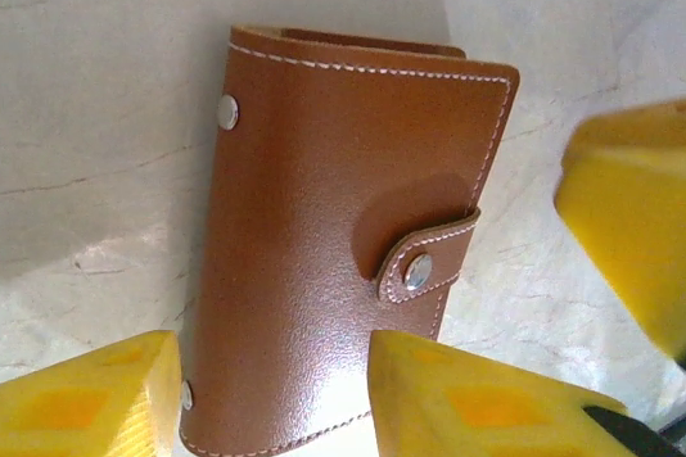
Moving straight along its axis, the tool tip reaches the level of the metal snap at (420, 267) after 3.3 centimetres.
